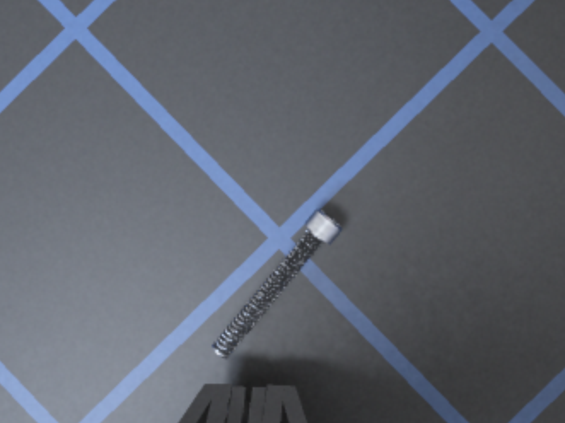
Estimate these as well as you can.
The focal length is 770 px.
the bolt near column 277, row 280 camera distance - 10.6cm
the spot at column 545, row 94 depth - 10.4cm
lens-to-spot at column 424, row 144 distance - 10.6cm
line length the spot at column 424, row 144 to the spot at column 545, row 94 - 1.8cm
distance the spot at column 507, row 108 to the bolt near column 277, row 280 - 4.0cm
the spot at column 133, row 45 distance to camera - 11.0cm
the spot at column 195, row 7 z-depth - 10.8cm
